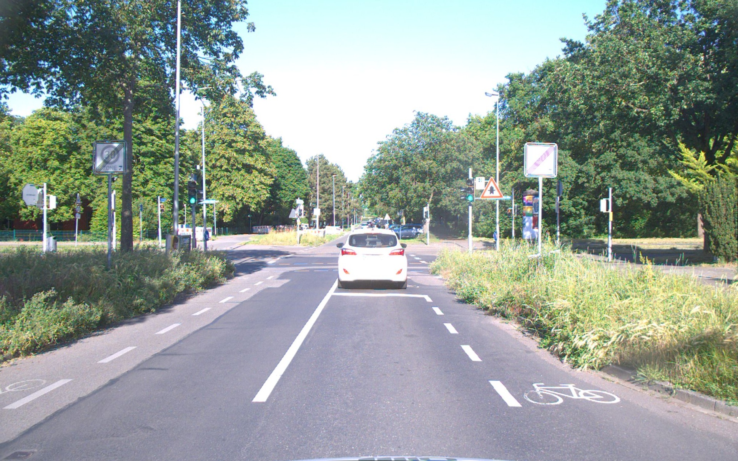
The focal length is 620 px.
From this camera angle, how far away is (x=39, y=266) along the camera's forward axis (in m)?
11.9

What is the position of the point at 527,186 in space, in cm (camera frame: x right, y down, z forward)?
(1489, -381, 6077)

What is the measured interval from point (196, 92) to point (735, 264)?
61.4ft

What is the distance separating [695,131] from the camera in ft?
93.4

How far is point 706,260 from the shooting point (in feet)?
76.1

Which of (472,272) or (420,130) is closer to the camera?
(472,272)

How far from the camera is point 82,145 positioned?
60543 millimetres

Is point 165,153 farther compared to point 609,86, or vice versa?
point 165,153

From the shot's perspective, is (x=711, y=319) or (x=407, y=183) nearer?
(x=711, y=319)

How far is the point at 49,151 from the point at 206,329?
58.3 meters

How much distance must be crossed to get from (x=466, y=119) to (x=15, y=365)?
63.8 meters

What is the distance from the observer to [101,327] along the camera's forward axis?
32.7 feet

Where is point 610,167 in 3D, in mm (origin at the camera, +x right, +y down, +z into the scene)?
(22892, -5491, 60353)

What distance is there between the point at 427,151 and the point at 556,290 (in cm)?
5067

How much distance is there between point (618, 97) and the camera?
26.1 meters

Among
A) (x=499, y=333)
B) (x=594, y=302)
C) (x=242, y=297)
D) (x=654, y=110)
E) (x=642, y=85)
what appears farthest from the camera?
(x=642, y=85)

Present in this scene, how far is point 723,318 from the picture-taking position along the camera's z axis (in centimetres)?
630

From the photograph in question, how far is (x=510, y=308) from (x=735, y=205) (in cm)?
1466

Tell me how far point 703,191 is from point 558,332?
16.6 meters

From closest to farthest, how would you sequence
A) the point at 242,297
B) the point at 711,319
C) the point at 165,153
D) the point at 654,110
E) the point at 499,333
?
the point at 711,319 < the point at 499,333 < the point at 242,297 < the point at 654,110 < the point at 165,153

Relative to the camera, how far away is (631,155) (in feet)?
170

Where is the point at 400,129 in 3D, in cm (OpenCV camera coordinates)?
(244, -891, 5936)

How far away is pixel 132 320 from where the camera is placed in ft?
35.6
